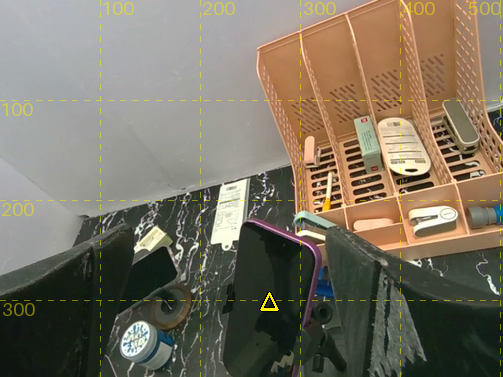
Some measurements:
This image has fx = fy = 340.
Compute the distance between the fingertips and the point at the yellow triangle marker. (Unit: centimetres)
12.7 centimeters.
